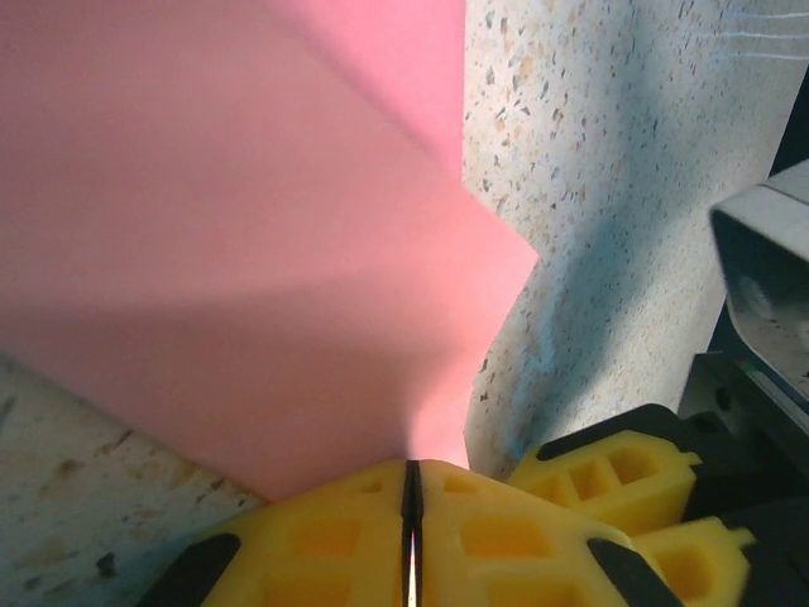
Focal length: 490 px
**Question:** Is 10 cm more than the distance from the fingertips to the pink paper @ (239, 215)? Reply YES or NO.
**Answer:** YES

